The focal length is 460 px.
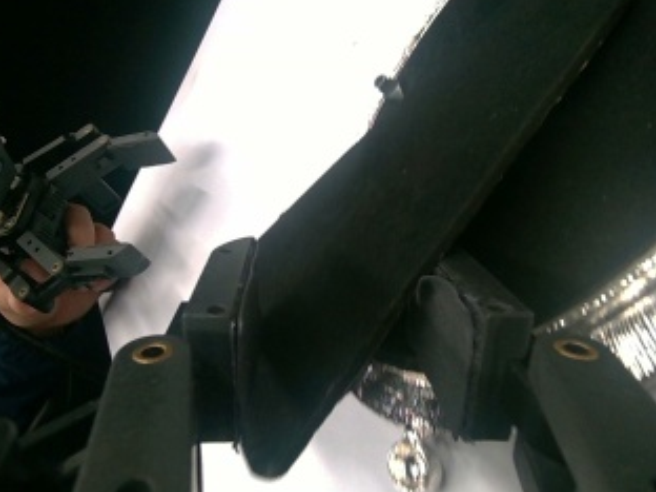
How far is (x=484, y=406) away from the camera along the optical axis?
2.74 inches

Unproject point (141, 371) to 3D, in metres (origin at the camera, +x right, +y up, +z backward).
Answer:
(-0.026, -0.017, -0.061)

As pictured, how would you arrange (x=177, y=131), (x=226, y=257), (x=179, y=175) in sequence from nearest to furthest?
1. (x=226, y=257)
2. (x=179, y=175)
3. (x=177, y=131)

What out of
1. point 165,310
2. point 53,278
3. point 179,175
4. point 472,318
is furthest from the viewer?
point 179,175

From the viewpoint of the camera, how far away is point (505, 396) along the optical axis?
69 millimetres

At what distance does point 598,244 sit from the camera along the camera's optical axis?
0.271 feet

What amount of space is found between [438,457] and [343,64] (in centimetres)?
17.4

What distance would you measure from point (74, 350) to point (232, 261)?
0.32 metres

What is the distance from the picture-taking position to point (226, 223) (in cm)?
25.7

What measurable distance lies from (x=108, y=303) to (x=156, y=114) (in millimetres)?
411

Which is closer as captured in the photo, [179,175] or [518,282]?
[518,282]

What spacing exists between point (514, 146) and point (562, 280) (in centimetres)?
2.7

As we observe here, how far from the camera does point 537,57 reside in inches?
3.92

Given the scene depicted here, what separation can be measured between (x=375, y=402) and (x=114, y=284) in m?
0.33

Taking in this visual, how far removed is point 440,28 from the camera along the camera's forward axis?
144 mm

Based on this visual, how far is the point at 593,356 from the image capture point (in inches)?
2.55

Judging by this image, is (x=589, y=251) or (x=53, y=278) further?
(x=53, y=278)

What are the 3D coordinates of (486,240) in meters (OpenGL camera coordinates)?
(0.033, 0.001, -0.100)

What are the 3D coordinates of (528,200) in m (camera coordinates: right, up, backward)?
(0.040, 0.009, -0.095)

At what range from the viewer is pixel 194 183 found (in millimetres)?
326

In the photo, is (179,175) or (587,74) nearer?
(587,74)

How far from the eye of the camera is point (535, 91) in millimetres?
95
